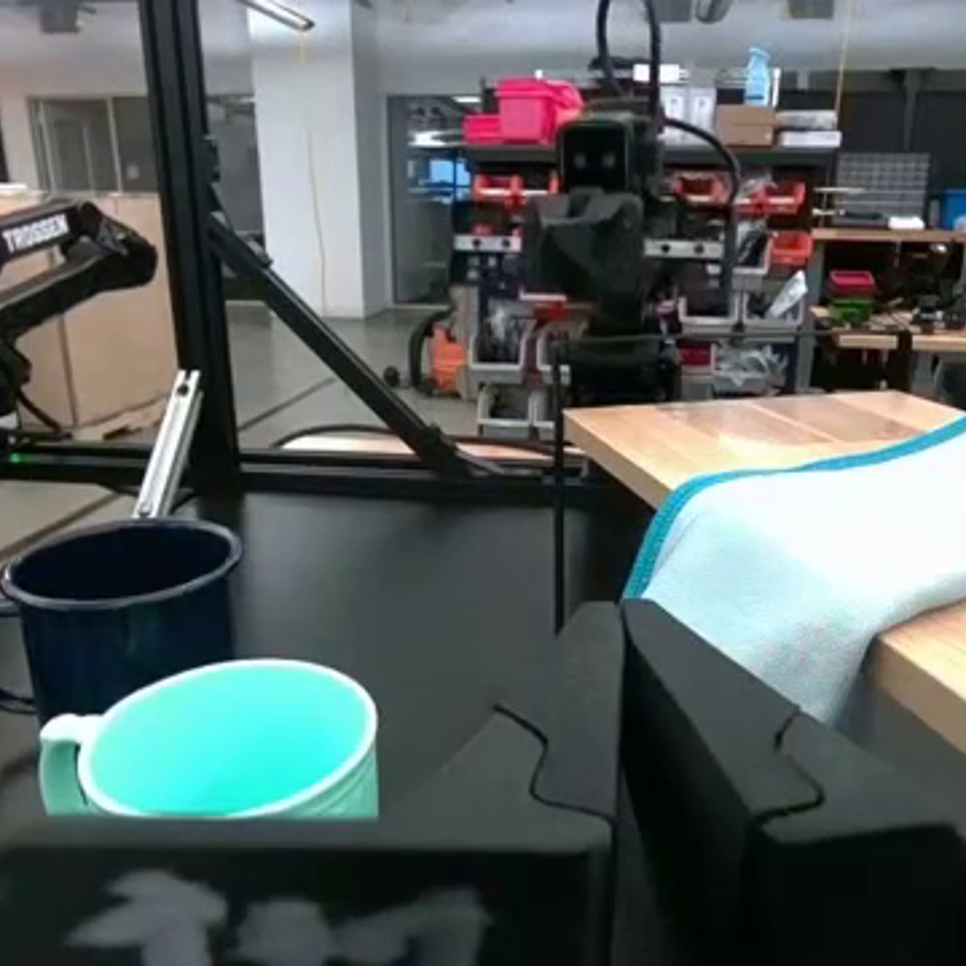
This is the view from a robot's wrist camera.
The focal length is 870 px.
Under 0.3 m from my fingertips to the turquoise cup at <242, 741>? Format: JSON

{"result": true}

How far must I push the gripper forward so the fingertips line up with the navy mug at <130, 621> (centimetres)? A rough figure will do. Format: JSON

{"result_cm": 22}

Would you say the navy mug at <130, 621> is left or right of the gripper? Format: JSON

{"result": "left"}

